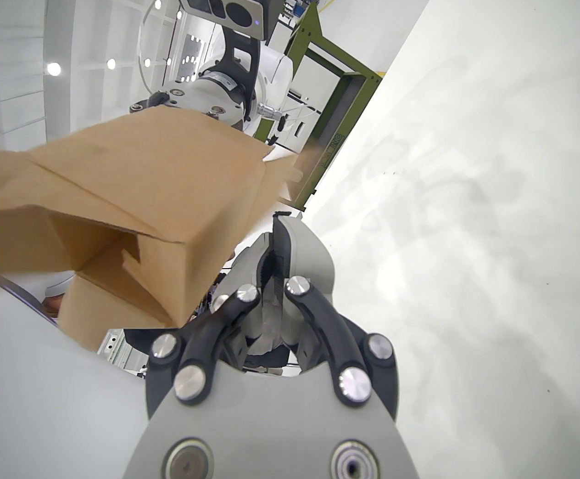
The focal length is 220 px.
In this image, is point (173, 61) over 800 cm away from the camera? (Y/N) N.
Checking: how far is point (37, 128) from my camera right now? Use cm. 283.3 cm.
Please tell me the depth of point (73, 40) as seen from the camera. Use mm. 2825 mm.
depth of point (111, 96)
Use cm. 400.2 cm.
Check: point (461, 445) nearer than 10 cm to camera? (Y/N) N.
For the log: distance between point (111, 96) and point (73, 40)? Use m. 1.224 m.
